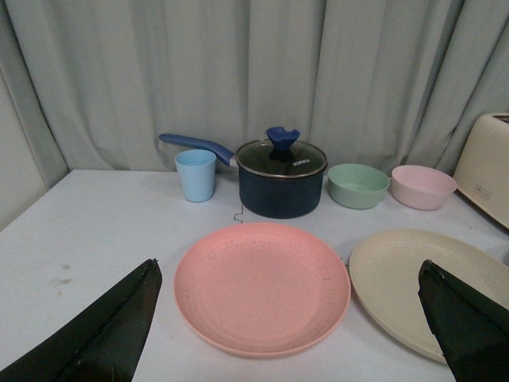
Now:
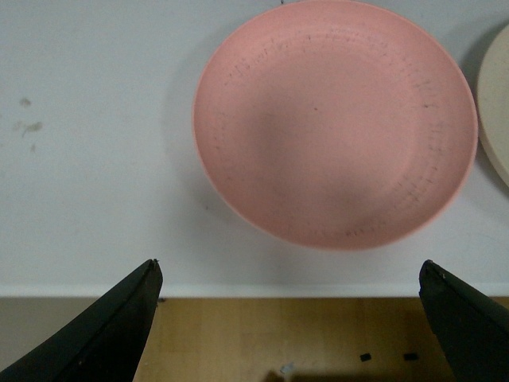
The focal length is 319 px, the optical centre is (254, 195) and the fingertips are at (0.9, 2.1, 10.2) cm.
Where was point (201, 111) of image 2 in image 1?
[180, 275]
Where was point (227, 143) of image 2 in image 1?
[194, 295]
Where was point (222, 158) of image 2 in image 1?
[189, 303]
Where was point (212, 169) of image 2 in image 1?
[182, 307]
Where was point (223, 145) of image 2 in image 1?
[192, 295]
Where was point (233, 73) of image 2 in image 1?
[205, 257]
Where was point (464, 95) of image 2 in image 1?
[343, 272]
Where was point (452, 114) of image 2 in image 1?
[339, 283]
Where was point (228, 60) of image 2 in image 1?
[203, 250]
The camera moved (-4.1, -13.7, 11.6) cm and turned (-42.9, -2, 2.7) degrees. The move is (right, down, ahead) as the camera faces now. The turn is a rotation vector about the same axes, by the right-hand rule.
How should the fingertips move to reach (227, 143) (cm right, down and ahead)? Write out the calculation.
Same point in image 1: (194, 295)
Lens distortion: small
Without the rotation = (194, 295) rotated by (42.9, 2, -2.7) degrees = (202, 46)
Shift in y = 46 - 143 = -97 px
Pixels from centre = 46 - 195 = -149 px
Depth = (focal length * move down - pixels from centre * move ahead) / shift = (319 * (-13.7) - (-149) * 11.6) / (-97) = (-4370.3 - (-1728.4)) / (-97) = -2641.9 / (-97) = 27.2 cm
Right of the camera = (x - centre x) * depth / focal length = (227 - 254) * 27.2 / 319 = -2.3 cm
Down from the camera = (y - centre y) * depth / focal length = (143 - 195) * 27.2 / 319 = -4.4 cm
Offset = (right, down, depth) - fingertips = (-2.3, -4.4, 27.2) - (0.9, 2.1, 10.2) = (-3.2, -6.5, 17.0) cm
Between the fingers? no
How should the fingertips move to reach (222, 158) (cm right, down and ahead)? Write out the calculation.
Same point in image 1: (189, 303)
Lens distortion: small
Without the rotation = (189, 303) rotated by (42.9, 2, -2.7) degrees = (198, 55)
Shift in y = 55 - 158 = -103 px
Pixels from centre = 55 - 195 = -140 px
Depth = (focal length * move down - pixels from centre * move ahead) / shift = (319 * (-13.7) - (-140) * 11.6) / (-103) = (-4370.3 - (-1624)) / (-103) = -2746.3 / (-103) = 26.7 cm
Right of the camera = (x - centre x) * depth / focal length = (222 - 254) * 26.7 / 319 = -2.7 cm
Down from the camera = (y - centre y) * depth / focal length = (158 - 195) * 26.7 / 319 = -3.1 cm
Offset = (right, down, depth) - fingertips = (-2.7, -3.1, 26.7) - (0.9, 2.1, 10.2) = (-3.6, -5.2, 16.5) cm
Between the fingers? no
